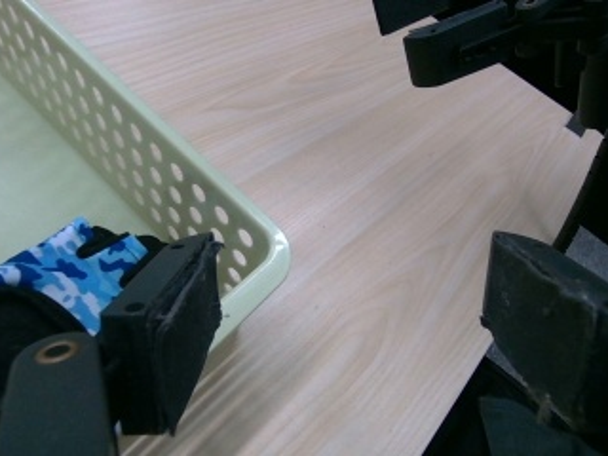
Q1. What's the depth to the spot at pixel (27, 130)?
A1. It's 26.5 cm away.

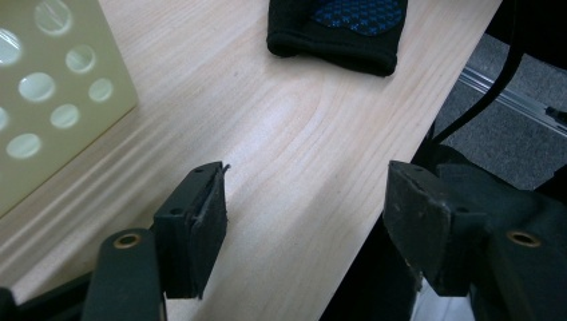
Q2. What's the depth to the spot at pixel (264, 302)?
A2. It's 10.1 cm away.

